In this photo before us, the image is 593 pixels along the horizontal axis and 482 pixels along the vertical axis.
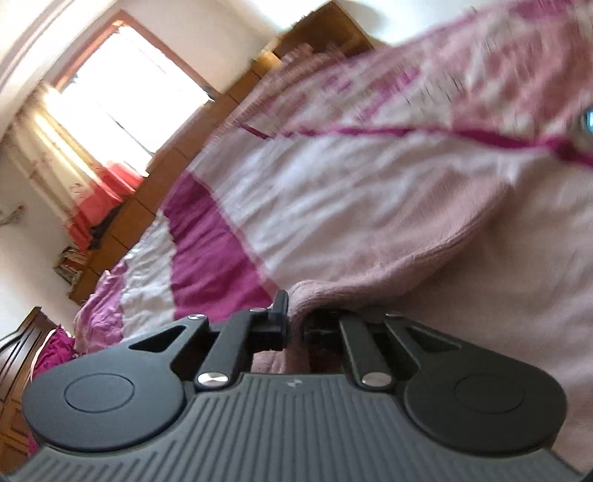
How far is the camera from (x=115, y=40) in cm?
188.4

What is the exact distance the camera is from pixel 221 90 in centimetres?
240.9

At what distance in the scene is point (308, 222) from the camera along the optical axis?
24.8cm

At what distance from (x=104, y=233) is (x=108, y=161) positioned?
68.8cm

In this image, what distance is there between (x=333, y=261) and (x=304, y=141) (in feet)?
0.936

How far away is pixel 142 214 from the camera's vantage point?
2040 mm

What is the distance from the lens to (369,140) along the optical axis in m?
0.270

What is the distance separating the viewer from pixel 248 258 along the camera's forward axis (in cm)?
31.1

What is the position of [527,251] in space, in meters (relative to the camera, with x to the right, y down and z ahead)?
(0.119, 0.010, 0.105)

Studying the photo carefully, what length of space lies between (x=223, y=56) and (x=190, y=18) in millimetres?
645

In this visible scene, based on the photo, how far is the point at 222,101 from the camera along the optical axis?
6.948ft

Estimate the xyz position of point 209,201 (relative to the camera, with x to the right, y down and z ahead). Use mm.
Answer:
(-224, -80, 695)

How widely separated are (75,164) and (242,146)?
2.225 m

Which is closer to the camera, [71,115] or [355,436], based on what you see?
[355,436]

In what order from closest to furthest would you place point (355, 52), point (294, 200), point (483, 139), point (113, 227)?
point (483, 139)
point (294, 200)
point (355, 52)
point (113, 227)

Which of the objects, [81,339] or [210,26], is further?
[210,26]

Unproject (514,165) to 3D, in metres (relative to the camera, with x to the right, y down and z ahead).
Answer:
(0.135, -0.041, 0.127)

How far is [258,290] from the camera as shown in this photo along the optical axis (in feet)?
0.807

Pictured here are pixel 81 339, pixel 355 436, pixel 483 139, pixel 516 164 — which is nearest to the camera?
pixel 355 436

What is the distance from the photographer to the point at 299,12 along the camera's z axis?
1811 mm

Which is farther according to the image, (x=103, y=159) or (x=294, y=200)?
(x=103, y=159)

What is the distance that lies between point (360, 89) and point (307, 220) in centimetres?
28.8

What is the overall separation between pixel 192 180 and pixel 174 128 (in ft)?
6.585
